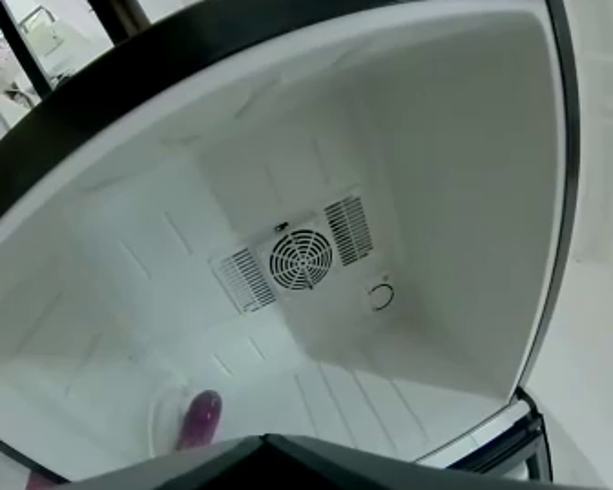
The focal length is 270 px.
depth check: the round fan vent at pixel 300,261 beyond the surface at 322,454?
Yes.
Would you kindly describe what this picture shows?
A wrist or gripper camera looks into a mostly empty white compartment, like the inside of a small fridge, with a vented back wall and a purple object near the bottom.
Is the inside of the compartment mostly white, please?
Yes, mostly white
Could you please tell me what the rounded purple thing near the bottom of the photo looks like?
A smooth, elongated purple object
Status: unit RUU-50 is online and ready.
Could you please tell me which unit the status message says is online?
RUU-50
